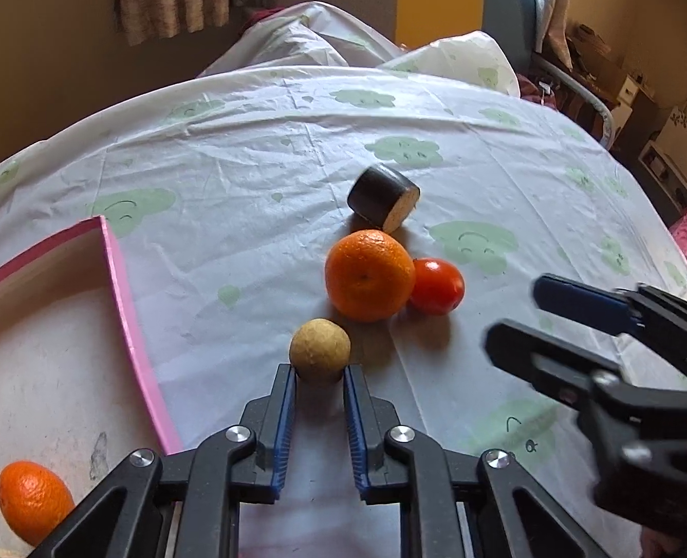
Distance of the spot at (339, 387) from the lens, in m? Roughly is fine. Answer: Roughly 0.13 m.
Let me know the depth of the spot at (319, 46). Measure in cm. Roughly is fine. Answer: Roughly 42 cm.
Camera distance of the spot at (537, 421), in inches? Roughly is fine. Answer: Roughly 5 in.
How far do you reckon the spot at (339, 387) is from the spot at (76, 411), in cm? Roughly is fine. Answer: Roughly 13 cm.
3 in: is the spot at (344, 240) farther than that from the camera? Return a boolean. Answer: True
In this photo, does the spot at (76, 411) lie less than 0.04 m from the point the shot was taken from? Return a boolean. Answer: False
